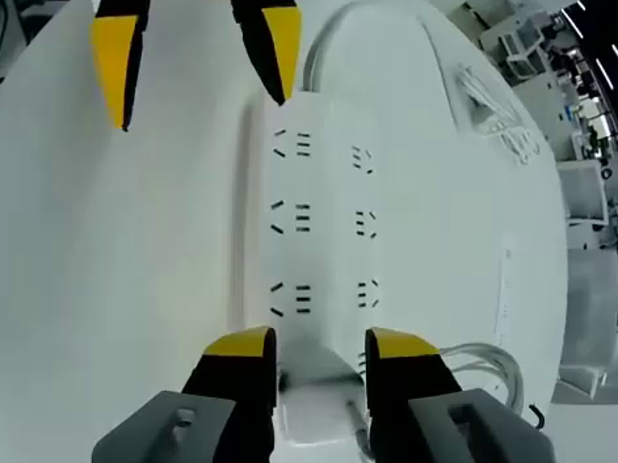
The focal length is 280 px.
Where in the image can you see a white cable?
(482,363)

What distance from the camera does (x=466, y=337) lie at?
27.1 cm

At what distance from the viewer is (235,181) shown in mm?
175

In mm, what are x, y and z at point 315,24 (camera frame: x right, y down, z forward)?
(4, -212, 228)

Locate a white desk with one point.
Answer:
[75,291]

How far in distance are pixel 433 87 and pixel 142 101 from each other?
0.342 meters

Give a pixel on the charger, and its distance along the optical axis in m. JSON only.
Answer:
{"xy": [322, 403], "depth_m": 0.101}

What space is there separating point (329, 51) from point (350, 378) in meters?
0.268

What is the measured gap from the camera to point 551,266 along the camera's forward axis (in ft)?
1.642

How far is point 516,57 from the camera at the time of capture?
176.9cm

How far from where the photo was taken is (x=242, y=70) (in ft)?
0.608

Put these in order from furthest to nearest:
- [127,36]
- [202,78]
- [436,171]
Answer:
1. [436,171]
2. [202,78]
3. [127,36]

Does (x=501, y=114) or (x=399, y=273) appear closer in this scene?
(x=399, y=273)

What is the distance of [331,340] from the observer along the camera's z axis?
0.539 ft

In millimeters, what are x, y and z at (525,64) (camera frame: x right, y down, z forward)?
(2197, -1657, 1785)

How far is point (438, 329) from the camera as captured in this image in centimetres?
24.7

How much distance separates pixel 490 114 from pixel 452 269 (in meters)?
0.257

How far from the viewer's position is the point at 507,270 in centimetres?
34.1

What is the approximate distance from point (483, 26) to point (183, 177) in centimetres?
444.9

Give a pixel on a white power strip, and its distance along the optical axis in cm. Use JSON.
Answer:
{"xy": [324, 226], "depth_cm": 17.3}

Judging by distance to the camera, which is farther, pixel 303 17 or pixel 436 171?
pixel 436 171
